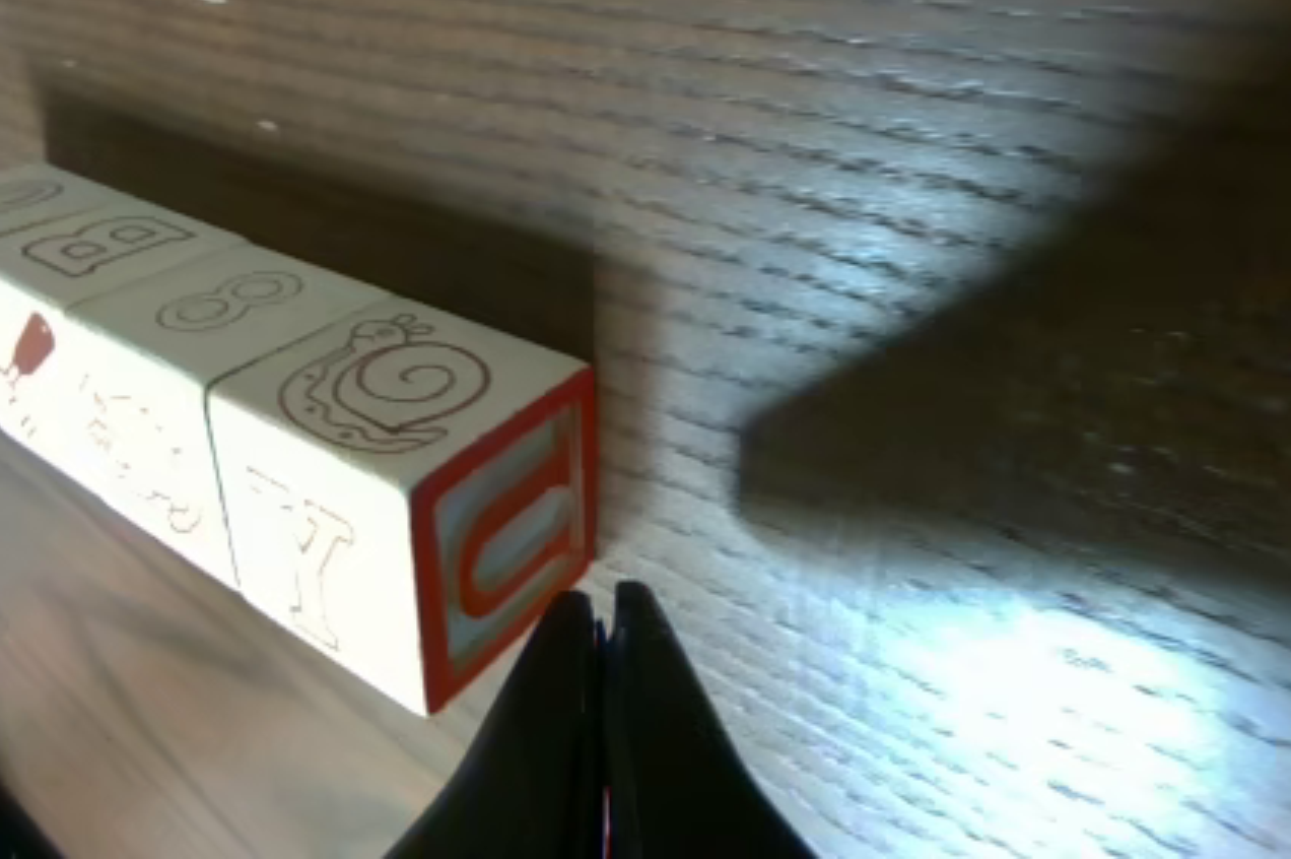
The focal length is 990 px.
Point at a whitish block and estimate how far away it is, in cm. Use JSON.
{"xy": [406, 427], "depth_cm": 9.9}
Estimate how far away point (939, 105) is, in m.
0.077
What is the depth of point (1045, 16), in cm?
7.1
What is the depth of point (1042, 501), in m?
0.083
